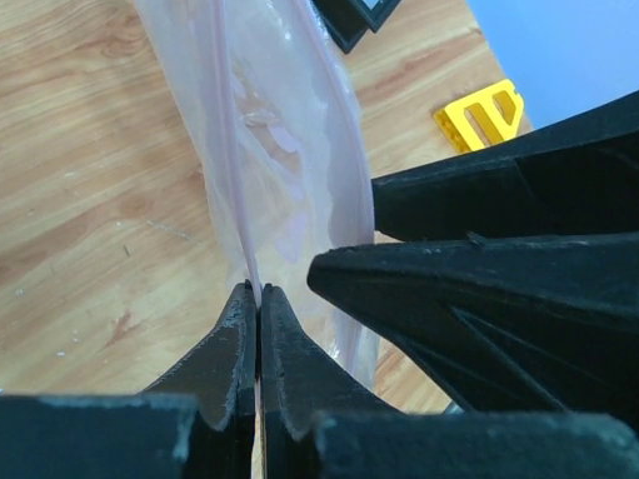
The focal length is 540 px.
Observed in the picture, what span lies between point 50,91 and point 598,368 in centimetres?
31.7

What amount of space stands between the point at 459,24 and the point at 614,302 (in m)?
0.567

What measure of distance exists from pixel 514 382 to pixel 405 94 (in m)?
0.430

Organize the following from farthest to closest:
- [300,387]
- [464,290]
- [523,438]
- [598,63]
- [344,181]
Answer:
[598,63] > [344,181] > [464,290] > [300,387] > [523,438]

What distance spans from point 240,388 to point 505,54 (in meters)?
0.690

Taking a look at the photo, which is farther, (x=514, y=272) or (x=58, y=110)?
(x=58, y=110)

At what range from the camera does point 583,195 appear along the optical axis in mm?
121

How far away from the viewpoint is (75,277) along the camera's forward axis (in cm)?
29.6

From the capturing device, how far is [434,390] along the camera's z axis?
0.450m

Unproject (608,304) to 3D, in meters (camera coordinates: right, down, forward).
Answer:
(0.043, 0.010, 0.086)

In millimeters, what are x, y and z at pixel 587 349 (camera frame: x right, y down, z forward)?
(45, 18, 95)

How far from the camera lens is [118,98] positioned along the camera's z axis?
1.097ft

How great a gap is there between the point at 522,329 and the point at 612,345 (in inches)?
0.57

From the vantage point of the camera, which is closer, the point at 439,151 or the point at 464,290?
the point at 464,290

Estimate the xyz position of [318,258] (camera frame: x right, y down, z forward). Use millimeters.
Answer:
(-1, 4, 129)

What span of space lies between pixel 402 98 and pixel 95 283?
0.327 metres

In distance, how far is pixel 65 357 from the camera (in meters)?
0.285

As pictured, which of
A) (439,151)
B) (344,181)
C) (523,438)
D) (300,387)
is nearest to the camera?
(523,438)

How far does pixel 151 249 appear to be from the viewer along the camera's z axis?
32.8cm

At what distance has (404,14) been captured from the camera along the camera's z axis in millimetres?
534

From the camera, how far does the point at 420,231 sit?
14.6 centimetres

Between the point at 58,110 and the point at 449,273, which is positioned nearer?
the point at 449,273

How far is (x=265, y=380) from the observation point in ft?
0.279
